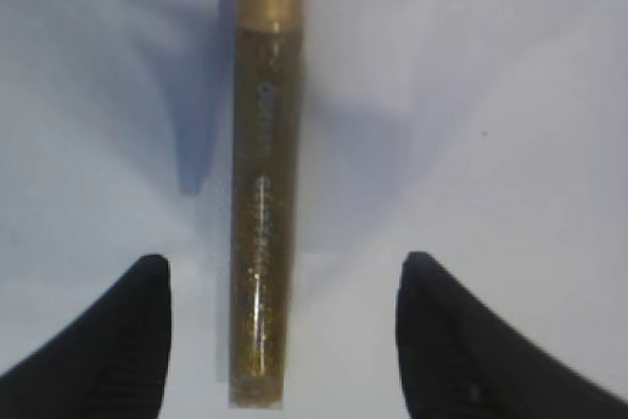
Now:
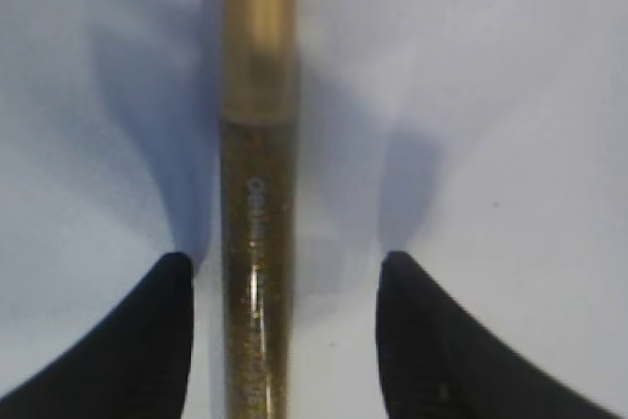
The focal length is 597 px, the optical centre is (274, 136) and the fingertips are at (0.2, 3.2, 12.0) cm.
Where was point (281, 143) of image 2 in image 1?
[289, 50]
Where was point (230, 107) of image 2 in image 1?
[244, 17]
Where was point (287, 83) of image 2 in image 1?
out of view
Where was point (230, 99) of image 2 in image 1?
[244, 9]
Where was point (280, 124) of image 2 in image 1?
[288, 31]
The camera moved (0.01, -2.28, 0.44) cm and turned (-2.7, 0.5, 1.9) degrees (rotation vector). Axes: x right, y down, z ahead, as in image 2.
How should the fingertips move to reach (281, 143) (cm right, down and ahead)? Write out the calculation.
Same point in image 1: (289, 50)
Lens distortion: small
Without the rotation = (289, 50) rotated by (2.7, -0.5, -1.9) degrees = (281, 21)
Shift in y = 21 - 143 = -122 px
Pixels from centre = 21 - 136 = -115 px
Depth = (focal length * move down - pixels from centre * move ahead) / shift = (597 * (-2.28) - (-115) * 0.44) / (-122) = (-1361.16 - (-50.6)) / (-122) = -1310.56 / (-122) = 10.7 cm
Right of the camera = (x - centre x) * depth / focal length = (281 - 274) * 10.7 / 597 = 0.1 cm
Down from the camera = (y - centre y) * depth / focal length = (143 - 136) * 10.7 / 597 = 0.1 cm
From the fingertips = (right, down, depth) - fingertips = (0.1, 0.1, 10.7) - (0.2, 3.2, 12.0) = (-0.1, -3.1, -1.3) cm
Between the fingers? no
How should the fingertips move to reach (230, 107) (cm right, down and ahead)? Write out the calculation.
Same point in image 1: (244, 17)
Lens distortion: small
Without the rotation = (244, 17) rotated by (2.7, -0.5, -1.9) degrees = (234, -11)
Shift in y = -11 - 107 = -118 px
Pixels from centre = -11 - 136 = -147 px
Depth = (focal length * move down - pixels from centre * move ahead) / shift = (597 * (-2.28) - (-147) * 0.44) / (-118) = (-1361.16 - (-64.68)) / (-118) = -1296.48 / (-118) = 11.0 cm
Right of the camera = (x - centre x) * depth / focal length = (230 - 274) * 11.0 / 597 = -0.8 cm
Down from the camera = (y - centre y) * depth / focal length = (107 - 136) * 11.0 / 597 = -0.5 cm
From the fingertips = (right, down, depth) - fingertips = (-0.8, -0.5, 11.0) - (0.2, 3.2, 12.0) = (-1.0, -3.7, -1.0) cm
Between the fingers? no
